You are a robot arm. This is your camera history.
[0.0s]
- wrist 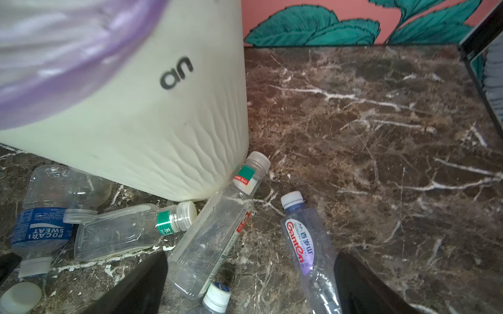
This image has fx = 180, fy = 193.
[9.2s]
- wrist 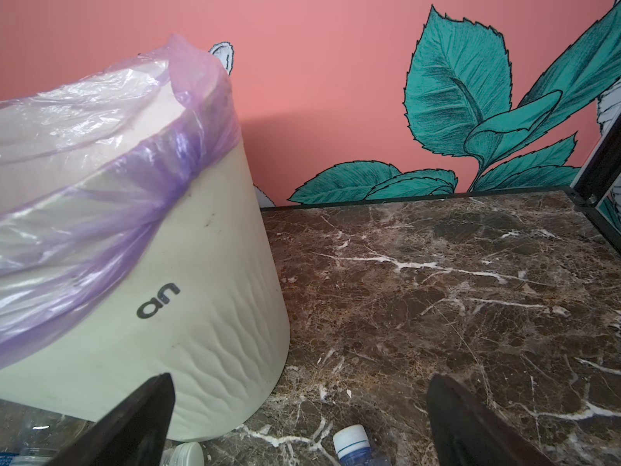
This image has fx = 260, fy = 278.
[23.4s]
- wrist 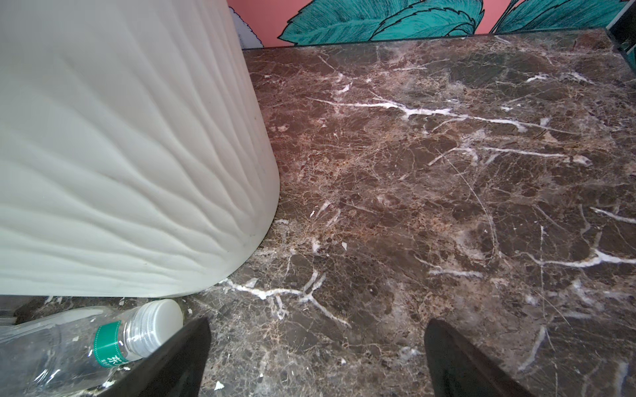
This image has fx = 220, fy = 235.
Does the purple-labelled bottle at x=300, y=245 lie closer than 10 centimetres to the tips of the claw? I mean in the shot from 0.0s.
no
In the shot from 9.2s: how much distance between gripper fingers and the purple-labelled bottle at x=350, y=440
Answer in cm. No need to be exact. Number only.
20
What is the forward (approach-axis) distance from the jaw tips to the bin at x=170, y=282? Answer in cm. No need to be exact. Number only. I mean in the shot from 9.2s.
6
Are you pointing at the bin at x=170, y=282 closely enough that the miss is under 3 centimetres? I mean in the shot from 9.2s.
no
